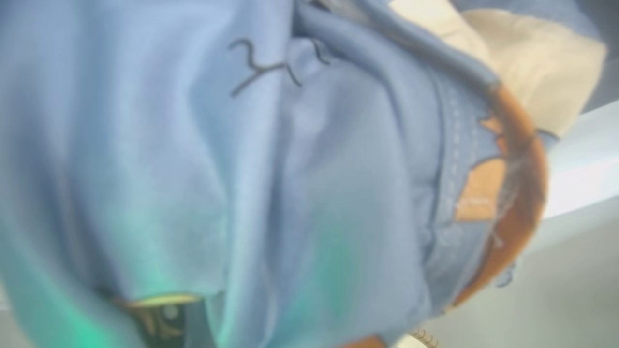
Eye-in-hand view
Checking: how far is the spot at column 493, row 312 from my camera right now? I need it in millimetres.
423mm or so.
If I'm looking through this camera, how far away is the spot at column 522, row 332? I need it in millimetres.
It's roughly 413mm from the lens.
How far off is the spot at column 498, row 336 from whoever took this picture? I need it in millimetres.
I'd say 400mm.
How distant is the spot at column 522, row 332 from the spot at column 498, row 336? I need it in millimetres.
Best guess: 59mm.
